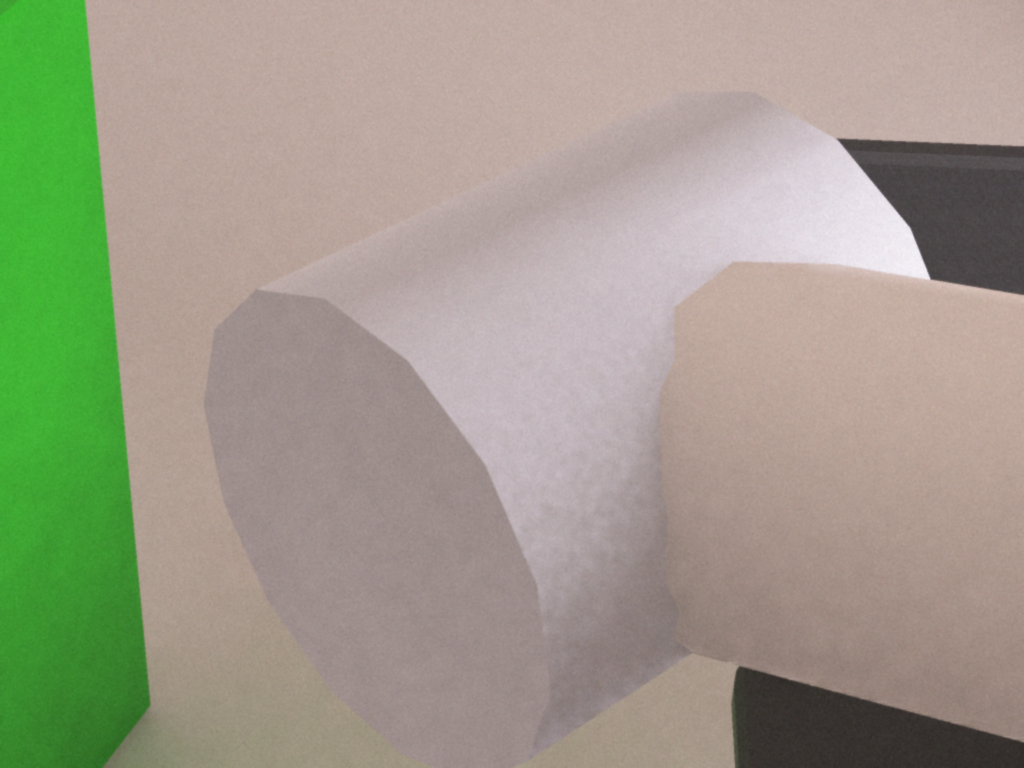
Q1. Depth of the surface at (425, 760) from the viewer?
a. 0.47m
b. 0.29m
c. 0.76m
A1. a.

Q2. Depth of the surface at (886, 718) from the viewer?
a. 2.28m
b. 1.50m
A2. b.

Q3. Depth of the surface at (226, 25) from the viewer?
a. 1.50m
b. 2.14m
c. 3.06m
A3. c.

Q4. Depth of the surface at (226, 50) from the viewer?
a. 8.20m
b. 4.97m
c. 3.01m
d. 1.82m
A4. c.

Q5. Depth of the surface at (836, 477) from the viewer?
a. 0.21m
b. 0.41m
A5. b.

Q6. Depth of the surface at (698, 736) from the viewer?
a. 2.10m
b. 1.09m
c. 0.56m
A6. a.

